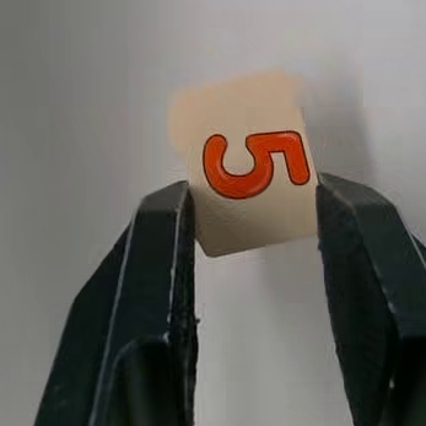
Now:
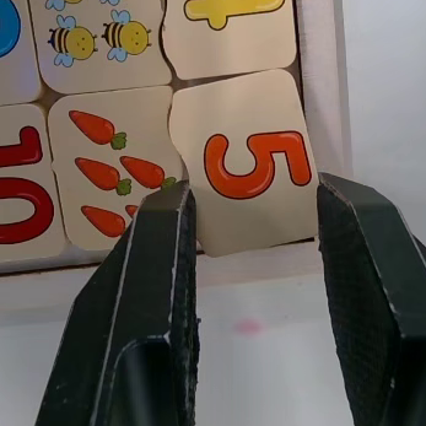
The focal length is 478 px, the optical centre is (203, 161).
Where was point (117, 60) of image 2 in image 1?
out of view
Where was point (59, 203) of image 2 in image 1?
out of view
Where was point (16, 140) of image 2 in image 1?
out of view
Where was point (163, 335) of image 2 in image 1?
on the gripper
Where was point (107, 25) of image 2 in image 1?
out of view
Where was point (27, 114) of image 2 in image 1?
out of view
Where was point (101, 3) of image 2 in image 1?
out of view
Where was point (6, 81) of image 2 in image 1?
out of view
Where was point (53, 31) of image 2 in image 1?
out of view
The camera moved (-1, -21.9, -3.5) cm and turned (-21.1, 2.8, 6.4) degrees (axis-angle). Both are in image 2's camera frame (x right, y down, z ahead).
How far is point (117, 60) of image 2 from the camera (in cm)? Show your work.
In image 1: out of view, so can't triangulate
Estimated depth ≈ 10.2 cm
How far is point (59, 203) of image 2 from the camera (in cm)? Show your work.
In image 1: out of view, so can't triangulate
Estimated depth ≈ 10.9 cm
